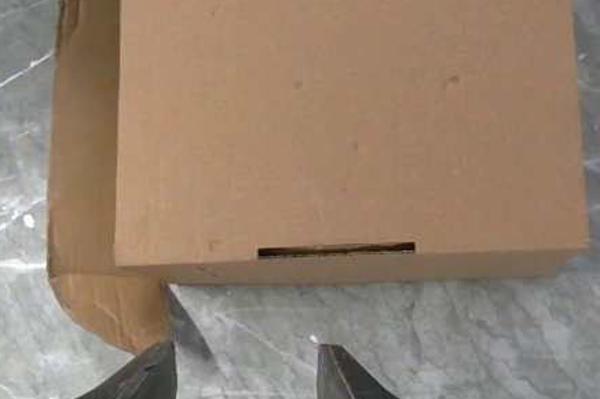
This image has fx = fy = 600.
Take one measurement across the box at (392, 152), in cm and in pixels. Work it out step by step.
True size ≈ 23.0 cm
Endpoints: (51, 152), (581, 152)
Size in pixels = 581 − 51 = 530 px
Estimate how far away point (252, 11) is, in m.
0.244
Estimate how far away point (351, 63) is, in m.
0.233
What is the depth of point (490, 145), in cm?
21.9
